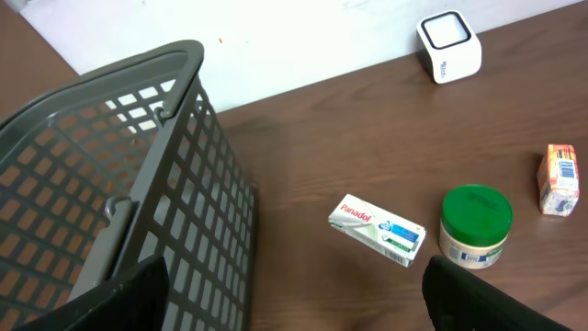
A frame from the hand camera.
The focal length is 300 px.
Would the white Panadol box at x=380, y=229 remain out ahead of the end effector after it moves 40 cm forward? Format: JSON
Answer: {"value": false}
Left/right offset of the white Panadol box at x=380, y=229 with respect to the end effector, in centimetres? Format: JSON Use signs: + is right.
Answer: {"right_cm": 11.0}
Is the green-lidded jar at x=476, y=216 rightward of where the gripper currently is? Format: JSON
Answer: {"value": true}
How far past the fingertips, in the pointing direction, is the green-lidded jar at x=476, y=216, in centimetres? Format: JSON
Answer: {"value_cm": 18.2}
